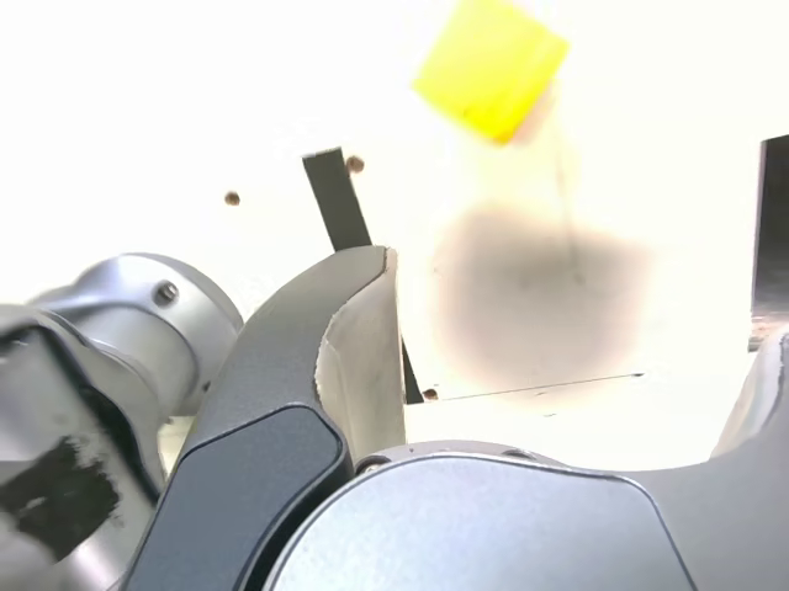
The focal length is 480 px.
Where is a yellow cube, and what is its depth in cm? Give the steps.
Position in the image: (494, 60)
Opposite edges: (441, 37), (541, 94)
Apparent size = √((541 - 441)² + (94 - 37)²) = 115 px
Real size ≈ 3.8 cm
Distance from the camera = focal length × real size / apparent size = 480 × 3.8 / 115 = 15.9 cm
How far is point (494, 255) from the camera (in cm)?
23.3
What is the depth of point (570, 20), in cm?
18.5
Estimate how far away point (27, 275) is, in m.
0.272
